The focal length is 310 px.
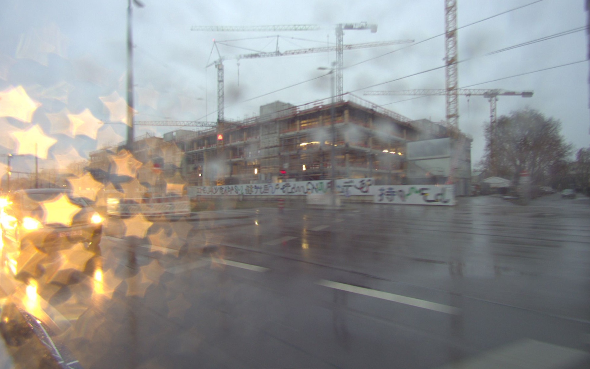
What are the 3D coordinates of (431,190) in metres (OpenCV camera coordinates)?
(14.55, 0.70, 31.60)

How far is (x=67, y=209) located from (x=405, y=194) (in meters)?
31.4

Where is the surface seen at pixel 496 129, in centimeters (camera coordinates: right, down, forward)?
(2011, -508, 2986)

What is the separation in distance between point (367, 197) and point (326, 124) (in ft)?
69.8

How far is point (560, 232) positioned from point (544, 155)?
676 centimetres

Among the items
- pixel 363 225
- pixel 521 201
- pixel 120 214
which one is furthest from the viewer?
pixel 521 201

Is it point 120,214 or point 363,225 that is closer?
point 363,225

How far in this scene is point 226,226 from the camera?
40.7 ft

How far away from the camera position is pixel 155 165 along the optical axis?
17211mm

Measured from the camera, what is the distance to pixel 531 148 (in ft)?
93.4

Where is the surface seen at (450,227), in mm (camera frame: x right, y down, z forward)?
(16481, 4400, 31583)

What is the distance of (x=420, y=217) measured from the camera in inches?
1271

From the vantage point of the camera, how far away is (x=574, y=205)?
26.5 metres

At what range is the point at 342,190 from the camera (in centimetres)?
4019

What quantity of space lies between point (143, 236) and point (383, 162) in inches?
2560

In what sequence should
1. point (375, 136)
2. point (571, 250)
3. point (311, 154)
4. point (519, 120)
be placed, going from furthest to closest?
point (375, 136) → point (311, 154) → point (519, 120) → point (571, 250)

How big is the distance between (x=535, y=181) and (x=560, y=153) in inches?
119

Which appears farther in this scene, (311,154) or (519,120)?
(311,154)

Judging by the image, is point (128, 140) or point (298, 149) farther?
point (298, 149)

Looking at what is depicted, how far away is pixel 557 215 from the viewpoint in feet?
89.3

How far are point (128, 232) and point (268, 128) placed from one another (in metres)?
50.2

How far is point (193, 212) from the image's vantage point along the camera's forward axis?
1627cm

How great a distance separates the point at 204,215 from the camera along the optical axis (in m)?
16.4
